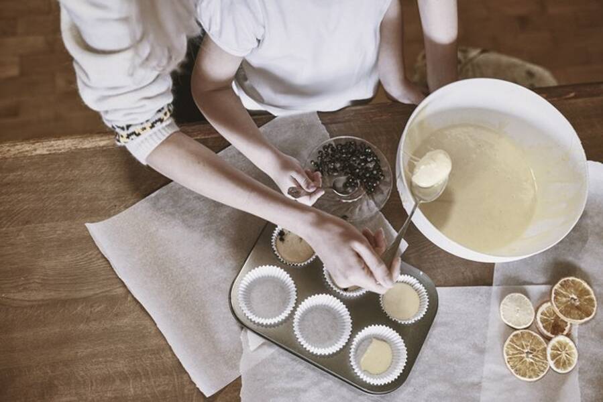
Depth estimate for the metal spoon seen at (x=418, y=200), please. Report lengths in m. ~0.933 metres
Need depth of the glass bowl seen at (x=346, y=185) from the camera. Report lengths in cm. ~100.2 centimetres
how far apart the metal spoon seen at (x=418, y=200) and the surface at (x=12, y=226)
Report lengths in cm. ~53.7 centimetres
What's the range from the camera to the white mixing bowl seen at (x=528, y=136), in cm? ~98.1 centimetres
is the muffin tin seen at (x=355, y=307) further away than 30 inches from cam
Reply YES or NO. YES
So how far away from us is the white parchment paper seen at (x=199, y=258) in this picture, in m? ~1.019 metres
